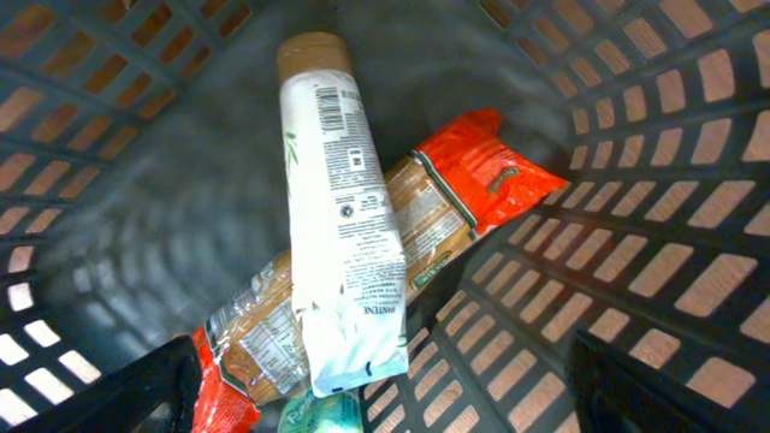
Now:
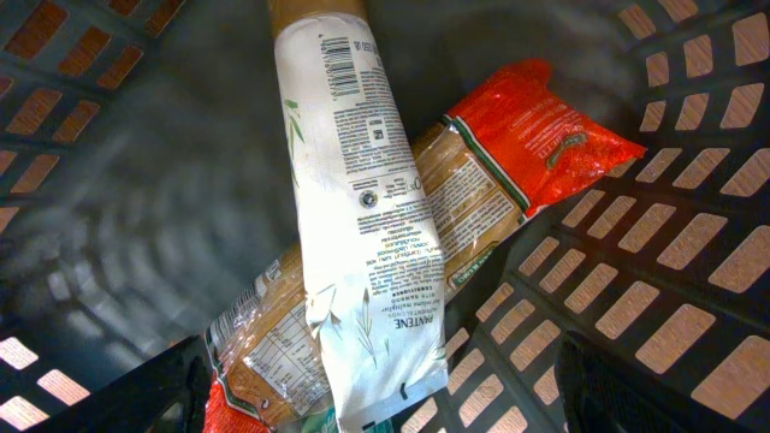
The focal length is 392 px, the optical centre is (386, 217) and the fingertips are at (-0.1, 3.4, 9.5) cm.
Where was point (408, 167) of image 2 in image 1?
[379, 188]
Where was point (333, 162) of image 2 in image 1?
[320, 181]
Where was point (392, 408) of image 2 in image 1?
[359, 380]
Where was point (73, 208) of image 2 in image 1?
[103, 213]
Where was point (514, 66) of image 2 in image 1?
[468, 114]
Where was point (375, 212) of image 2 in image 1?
[352, 221]
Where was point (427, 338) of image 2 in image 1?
[390, 325]
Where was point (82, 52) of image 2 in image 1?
[132, 90]
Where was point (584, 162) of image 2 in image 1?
[520, 190]
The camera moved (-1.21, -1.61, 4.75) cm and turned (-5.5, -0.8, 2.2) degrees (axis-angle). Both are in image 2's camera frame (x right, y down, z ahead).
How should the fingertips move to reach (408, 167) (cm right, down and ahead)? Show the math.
In image 1: (379, 188)
Lens distortion: small
Without the rotation = (379, 188) rotated by (5.5, 0.8, -2.2) degrees = (383, 150)
Disparity in x = 383 - 408 = -25 px
Pixels from centre = 383 - 386 = -3 px
Depth = (focal length * move right - pixels from centre * move ahead) / disparity = (392 * (-1.21) - (-3) * 4.75) / (-25) = (-474.32 - (-14.25)) / (-25) = -460.07 / (-25) = 18.4 cm
Right of the camera = (x - centre x) * depth / focal length = (408 - 386) * 18.4 / 392 = 1.0 cm
Down from the camera = (y - centre y) * depth / focal length = (167 - 217) * 18.4 / 392 = -2.3 cm
Offset = (right, down, depth) - fingertips = (1.0, -2.3, 18.4) - (-0.1, 3.4, 9.5) = (1.1, -5.7, 8.9) cm
Between the fingers? no
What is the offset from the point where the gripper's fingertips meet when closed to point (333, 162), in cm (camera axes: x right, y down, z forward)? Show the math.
In image 1: (320, 181)
Lens distortion: small
Without the rotation = (320, 181) rotated by (5.5, 0.8, -2.2) degrees = (323, 145)
Disparity in y = 145 - 162 = -17 px
Pixels from centre = 145 - 217 = -72 px
Depth = (focal length * move down - pixels from centre * move ahead) / disparity = (392 * (-1.61) - (-72) * 4.75) / (-17) = (-631.12 - (-342)) / (-17) = -289.12 / (-17) = 17.0 cm
Right of the camera = (x - centre x) * depth / focal length = (333 - 386) * 17.0 / 392 = -2.3 cm
Down from the camera = (y - centre y) * depth / focal length = (162 - 217) * 17.0 / 392 = -2.4 cm
Offset = (right, down, depth) - fingertips = (-2.3, -2.4, 17.0) - (-0.1, 3.4, 9.5) = (-2.2, -5.8, 7.5) cm
Between the fingers? no
